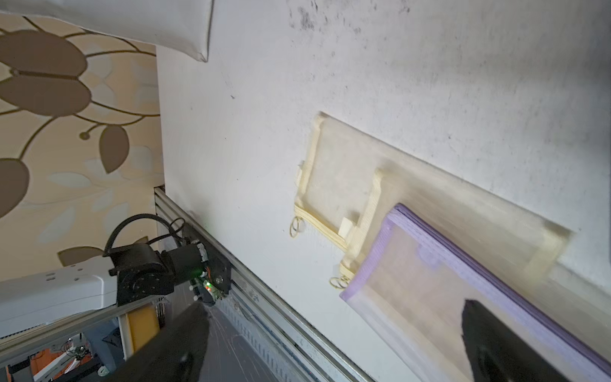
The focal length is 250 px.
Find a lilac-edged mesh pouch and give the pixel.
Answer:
[424, 277]

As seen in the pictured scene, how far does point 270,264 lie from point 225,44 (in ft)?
1.051

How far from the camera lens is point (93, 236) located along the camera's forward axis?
724mm

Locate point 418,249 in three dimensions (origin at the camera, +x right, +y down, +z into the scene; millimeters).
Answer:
(101, 48, 217)

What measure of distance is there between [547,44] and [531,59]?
0.010m

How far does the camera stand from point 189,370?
9.5 centimetres

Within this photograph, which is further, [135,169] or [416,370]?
[135,169]

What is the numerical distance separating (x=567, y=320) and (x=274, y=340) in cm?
36.0

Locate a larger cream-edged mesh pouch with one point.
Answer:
[490, 218]

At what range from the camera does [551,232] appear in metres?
0.151

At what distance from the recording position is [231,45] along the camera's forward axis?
379 mm

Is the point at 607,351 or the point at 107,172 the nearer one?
the point at 607,351

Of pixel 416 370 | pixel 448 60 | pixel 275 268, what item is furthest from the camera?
pixel 275 268

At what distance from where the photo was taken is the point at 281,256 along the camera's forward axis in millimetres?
373

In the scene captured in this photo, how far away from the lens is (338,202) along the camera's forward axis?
276 millimetres

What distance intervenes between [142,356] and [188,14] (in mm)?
452

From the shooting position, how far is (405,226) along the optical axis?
0.717ft

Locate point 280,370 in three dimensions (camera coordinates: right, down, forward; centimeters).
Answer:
(-3.6, 25.8, 41.7)

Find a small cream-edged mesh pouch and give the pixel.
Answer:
(338, 179)

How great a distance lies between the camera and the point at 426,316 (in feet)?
0.735
